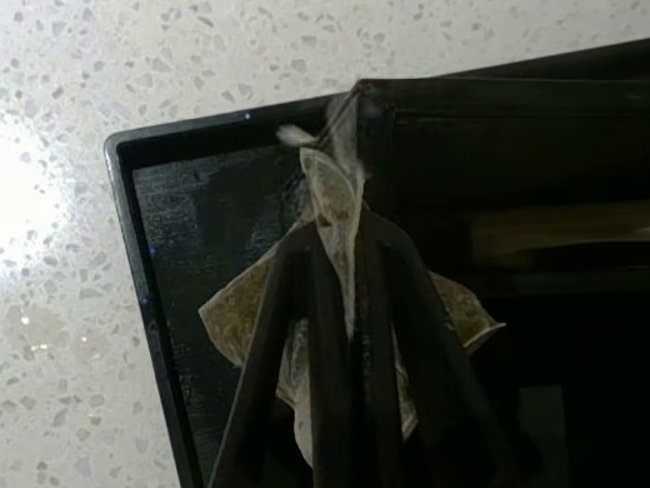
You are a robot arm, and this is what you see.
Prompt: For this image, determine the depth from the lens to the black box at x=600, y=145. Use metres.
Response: About 0.158 metres

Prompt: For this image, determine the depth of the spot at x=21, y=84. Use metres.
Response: About 0.223 metres

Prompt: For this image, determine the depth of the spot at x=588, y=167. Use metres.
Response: About 0.166 metres

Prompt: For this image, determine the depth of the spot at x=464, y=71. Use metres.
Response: About 0.258 metres

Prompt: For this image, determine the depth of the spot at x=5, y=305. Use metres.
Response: About 0.211 metres

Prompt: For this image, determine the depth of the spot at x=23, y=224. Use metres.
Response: About 0.215 metres

